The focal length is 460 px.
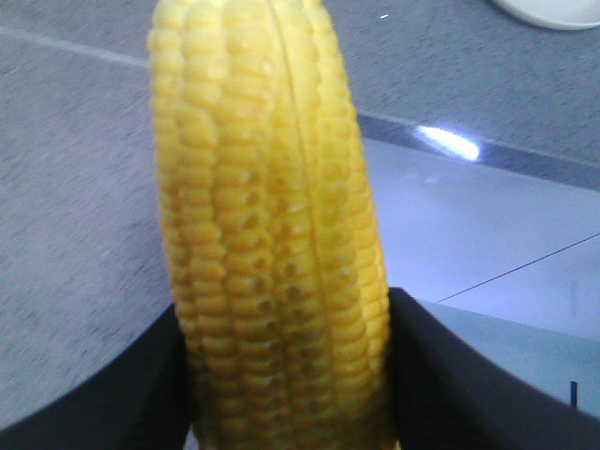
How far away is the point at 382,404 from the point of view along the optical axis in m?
0.10

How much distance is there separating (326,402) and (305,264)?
0.03 meters

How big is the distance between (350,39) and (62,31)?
11.04 inches

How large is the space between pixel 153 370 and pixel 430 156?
454mm

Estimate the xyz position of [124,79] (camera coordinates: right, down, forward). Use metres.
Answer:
(-0.155, -0.119, 0.441)

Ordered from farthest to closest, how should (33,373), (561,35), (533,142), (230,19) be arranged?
(561,35) > (533,142) > (33,373) > (230,19)

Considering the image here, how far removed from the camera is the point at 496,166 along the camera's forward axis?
467mm

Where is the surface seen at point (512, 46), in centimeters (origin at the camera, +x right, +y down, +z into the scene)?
(22.2, -15.7, 46.2)

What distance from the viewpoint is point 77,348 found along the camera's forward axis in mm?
354

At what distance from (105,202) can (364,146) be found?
25.3 centimetres

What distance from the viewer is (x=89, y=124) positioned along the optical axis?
0.42 metres

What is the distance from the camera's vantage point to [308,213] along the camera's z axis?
0.09 meters

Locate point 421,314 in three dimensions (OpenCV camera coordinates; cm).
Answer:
(2.9, 2.4, 10.1)

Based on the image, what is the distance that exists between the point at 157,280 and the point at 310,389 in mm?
305

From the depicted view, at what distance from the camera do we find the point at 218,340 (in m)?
0.09

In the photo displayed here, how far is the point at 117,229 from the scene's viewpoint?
0.39m

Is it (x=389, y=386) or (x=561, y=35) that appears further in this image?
(x=561, y=35)

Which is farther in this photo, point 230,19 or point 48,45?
point 48,45

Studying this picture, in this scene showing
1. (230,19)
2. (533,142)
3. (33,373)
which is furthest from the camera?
(533,142)

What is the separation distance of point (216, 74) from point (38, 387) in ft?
1.13

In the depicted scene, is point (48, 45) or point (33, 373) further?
point (48, 45)

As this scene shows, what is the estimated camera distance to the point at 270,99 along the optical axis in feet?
0.28

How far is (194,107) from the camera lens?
0.09 meters
